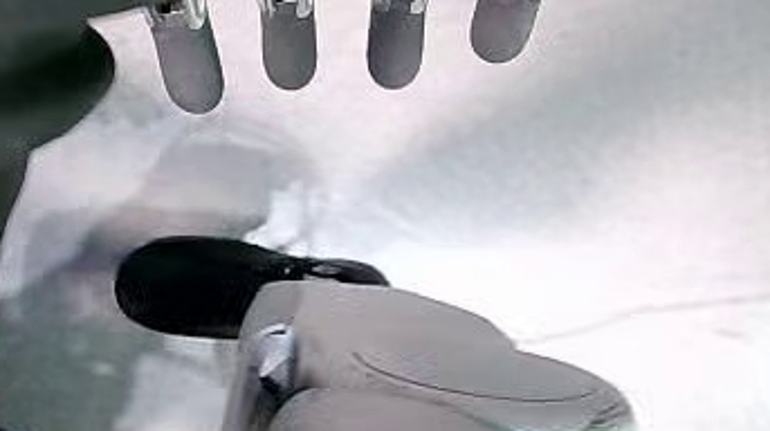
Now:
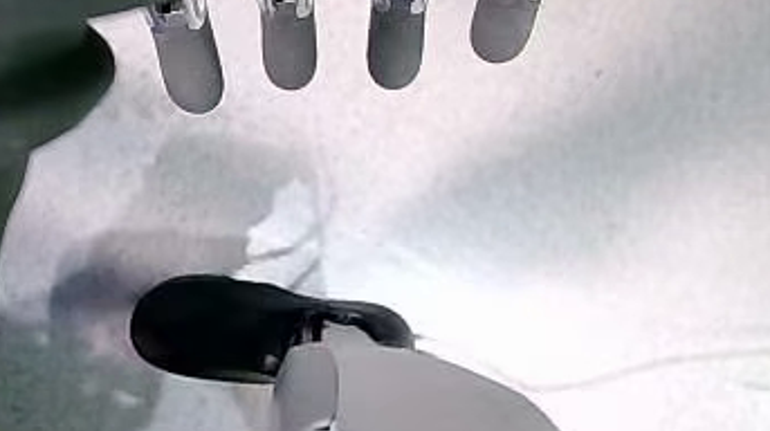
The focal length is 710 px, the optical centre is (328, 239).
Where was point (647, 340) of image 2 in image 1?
[622, 291]
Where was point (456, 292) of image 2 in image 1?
[436, 249]
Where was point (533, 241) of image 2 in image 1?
[509, 197]
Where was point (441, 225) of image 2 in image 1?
[419, 183]
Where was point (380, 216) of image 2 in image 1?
[360, 175]
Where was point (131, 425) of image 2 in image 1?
[121, 382]
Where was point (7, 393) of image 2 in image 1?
[0, 353]
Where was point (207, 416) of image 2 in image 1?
[196, 372]
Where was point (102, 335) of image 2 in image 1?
[91, 295]
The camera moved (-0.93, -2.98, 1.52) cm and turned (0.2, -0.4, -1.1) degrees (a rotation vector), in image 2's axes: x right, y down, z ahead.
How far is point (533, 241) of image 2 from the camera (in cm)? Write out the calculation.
In image 1: (509, 197)
Lens distortion: small
With the camera's turn undone = (509, 197) rotated by (-0.2, 0.4, 1.1) degrees = (515, 203)
Parallax in y = 203 - 241 = -38 px
Pixels from centre = 203 - 239 = -36 px
Depth = (focal length * move down - pixels from centre * move ahead) / parallax = (710 * (-2.98) - (-36) * 1.52) / (-38) = (-2115.8 - (-54.72)) / (-38) = -2061.08 / (-38) = 54.2 cm
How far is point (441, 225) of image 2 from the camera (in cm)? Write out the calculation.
In image 1: (419, 183)
Lens distortion: small
With the camera's turn undone = (419, 183) rotated by (-0.2, 0.4, 1.1) degrees = (425, 187)
Parallax in y = 187 - 225 = -38 px
Pixels from centre = 187 - 239 = -52 px
Depth = (focal length * move down - pixels from centre * move ahead) / parallax = (710 * (-2.98) - (-52) * 1.52) / (-38) = (-2115.8 - (-79.04)) / (-38) = -2036.76 / (-38) = 53.6 cm
